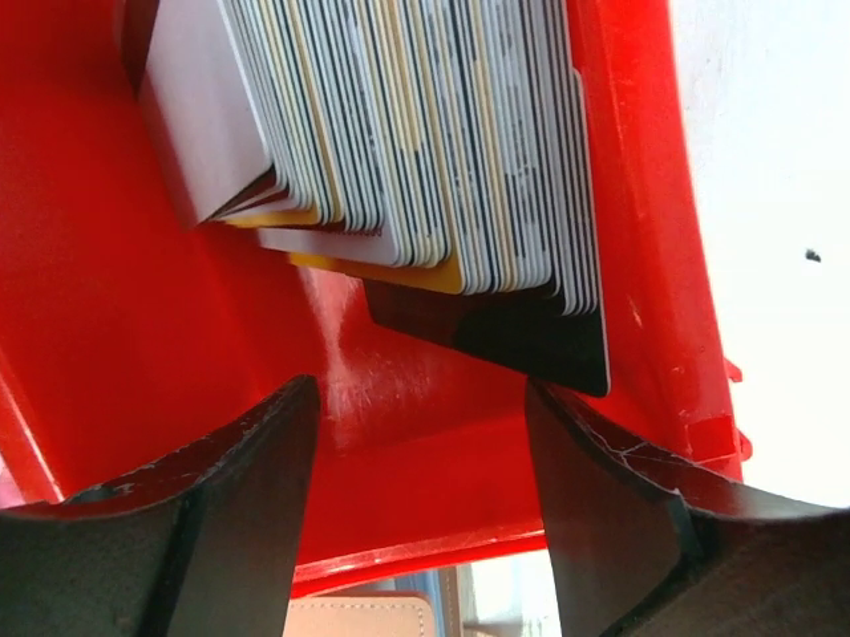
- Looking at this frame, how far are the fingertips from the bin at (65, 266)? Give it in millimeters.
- ~84 millimeters
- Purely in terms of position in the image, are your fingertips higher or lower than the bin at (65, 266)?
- lower
